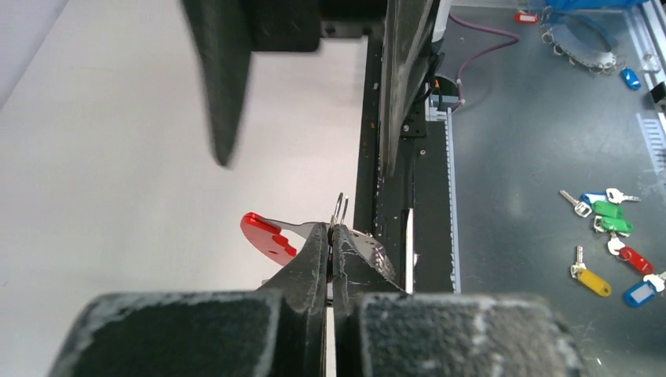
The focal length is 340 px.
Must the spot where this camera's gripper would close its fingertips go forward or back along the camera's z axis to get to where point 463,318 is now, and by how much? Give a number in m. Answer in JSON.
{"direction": "back", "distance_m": 0.117}

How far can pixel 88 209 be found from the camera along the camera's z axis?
22.18 inches

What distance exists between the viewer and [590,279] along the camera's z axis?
48.7 centimetres

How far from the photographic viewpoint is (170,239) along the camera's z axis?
53.8 centimetres

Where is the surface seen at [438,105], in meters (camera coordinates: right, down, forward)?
(0.193, -0.157, 0.627)

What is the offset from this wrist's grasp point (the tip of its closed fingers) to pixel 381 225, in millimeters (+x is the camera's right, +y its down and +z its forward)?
(75, 39, 386)

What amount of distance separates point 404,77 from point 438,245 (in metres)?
0.43

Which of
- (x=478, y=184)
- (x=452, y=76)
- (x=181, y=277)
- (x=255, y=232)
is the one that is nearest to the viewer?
(x=255, y=232)

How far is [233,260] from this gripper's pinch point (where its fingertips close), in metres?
0.41

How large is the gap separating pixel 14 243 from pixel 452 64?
83.5 cm

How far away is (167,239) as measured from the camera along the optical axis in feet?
1.77

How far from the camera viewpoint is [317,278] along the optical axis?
8.7 centimetres

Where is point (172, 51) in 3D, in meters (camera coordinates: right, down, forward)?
(-0.342, -0.292, 0.706)

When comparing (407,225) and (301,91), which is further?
(301,91)

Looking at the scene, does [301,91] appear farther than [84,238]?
Yes

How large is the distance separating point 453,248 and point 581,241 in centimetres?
19.8

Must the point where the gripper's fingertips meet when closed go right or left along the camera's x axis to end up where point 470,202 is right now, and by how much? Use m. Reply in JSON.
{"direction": "right", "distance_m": 0.222}

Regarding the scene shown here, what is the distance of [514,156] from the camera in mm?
577

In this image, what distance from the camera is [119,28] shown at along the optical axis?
0.74m

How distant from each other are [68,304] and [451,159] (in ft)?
2.11

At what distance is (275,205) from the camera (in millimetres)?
558

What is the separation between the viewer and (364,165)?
0.59m

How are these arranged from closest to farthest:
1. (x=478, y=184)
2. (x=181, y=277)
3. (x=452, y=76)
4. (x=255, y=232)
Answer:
(x=255, y=232) → (x=181, y=277) → (x=478, y=184) → (x=452, y=76)

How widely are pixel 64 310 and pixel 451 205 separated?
2.010 feet

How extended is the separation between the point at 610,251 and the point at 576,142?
0.636ft

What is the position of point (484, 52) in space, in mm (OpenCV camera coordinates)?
(302, -279, 679)

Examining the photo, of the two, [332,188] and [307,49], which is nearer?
[307,49]
